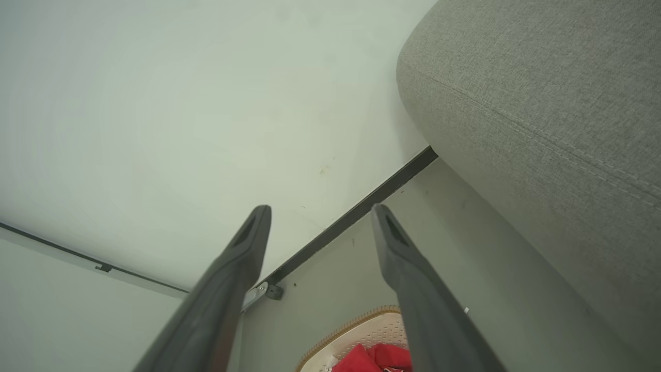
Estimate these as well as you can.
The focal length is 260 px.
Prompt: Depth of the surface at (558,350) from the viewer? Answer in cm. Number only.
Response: 36.9

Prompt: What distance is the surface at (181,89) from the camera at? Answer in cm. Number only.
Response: 49.1

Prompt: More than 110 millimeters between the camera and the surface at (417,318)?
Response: No

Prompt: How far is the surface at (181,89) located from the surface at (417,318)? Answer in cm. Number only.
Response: 59.0

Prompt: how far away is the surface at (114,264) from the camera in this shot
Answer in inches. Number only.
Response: 29.5

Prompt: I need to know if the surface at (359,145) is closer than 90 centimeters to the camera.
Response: Yes

